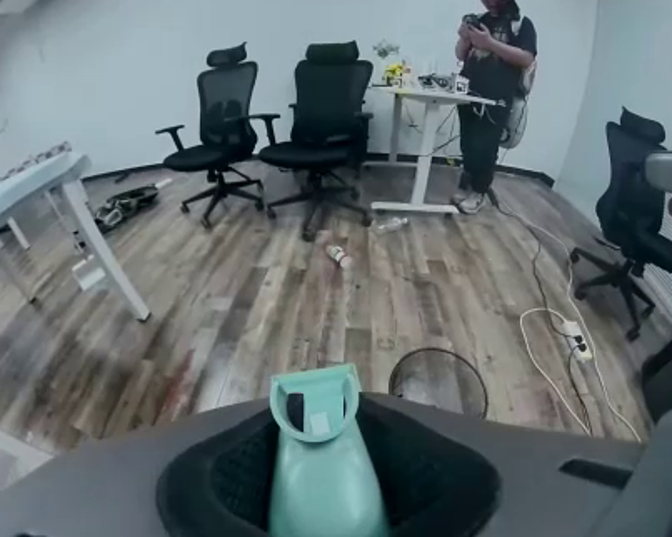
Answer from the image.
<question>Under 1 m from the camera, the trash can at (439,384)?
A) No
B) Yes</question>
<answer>B</answer>
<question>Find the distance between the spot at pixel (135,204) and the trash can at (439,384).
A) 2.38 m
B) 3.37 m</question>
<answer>A</answer>
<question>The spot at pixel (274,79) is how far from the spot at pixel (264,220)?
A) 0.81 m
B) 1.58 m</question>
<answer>B</answer>
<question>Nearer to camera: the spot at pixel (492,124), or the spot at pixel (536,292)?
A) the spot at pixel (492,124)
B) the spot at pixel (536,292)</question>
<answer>B</answer>
